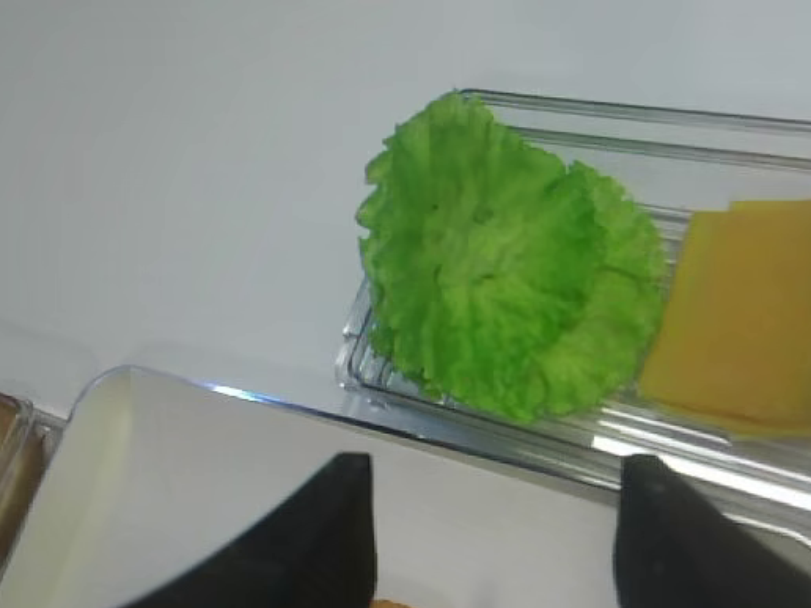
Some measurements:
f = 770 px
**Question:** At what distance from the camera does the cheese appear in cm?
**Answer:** 26.8 cm

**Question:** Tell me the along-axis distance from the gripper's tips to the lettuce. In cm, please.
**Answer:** 20.5 cm

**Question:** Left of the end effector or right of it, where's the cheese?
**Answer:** Right

